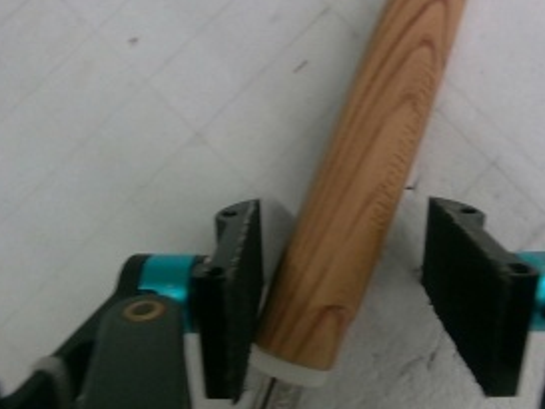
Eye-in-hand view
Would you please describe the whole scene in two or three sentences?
A cylindrical rod with a brown wood-grain look lies diagonally across a pale, scuffed surface marked with faint crossing lines. Its lower end has a whitish band, with a thinner piece extending beyond it. The black jaws of a gripper, with teal parts behind them, are open on either side of the rod.
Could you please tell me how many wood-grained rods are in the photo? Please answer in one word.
One
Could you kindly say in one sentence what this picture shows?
The picture shows an open black gripper with teal parts positioned around a brown wood-grained rod on a pale, scuffed surface.
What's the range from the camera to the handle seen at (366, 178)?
3.4 inches
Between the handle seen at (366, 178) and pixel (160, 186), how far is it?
2.0 inches
